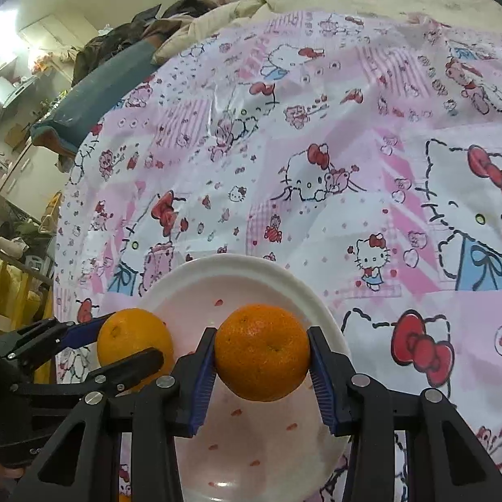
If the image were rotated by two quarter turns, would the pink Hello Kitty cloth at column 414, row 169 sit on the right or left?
left
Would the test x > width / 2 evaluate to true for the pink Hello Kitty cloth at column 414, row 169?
yes
